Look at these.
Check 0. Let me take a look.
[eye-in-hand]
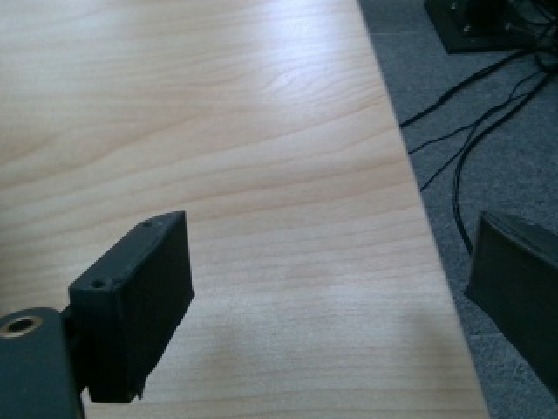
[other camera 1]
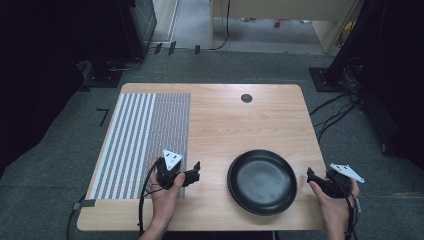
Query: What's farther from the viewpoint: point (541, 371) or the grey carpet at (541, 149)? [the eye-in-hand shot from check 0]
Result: The grey carpet at (541, 149).
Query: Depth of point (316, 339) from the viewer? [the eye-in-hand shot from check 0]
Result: Roughly 11.9 centimeters.
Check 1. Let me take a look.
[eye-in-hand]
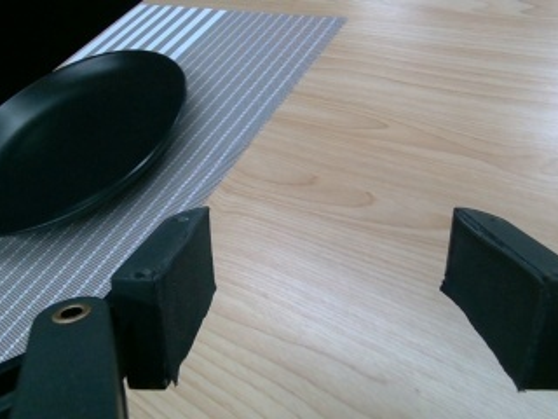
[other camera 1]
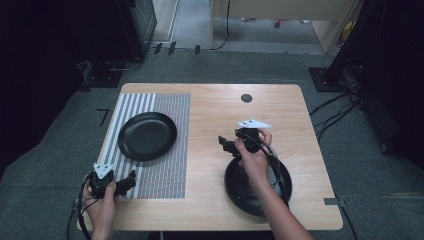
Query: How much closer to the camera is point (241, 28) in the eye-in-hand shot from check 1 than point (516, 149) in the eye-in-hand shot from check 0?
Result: 57.3 centimeters.
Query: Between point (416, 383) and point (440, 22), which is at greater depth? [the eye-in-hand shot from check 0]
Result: Point (440, 22).
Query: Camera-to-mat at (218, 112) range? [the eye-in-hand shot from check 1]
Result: Roughly 31.8 centimeters.
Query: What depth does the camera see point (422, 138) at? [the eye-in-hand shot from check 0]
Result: Roughly 100.1 centimeters.
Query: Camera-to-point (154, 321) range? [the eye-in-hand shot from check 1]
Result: Roughly 7.1 centimeters.
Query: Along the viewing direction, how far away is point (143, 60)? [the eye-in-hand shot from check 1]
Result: Roughly 35.4 centimeters.
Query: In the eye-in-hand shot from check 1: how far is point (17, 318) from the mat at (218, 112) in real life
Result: Roughly 20.3 centimeters.
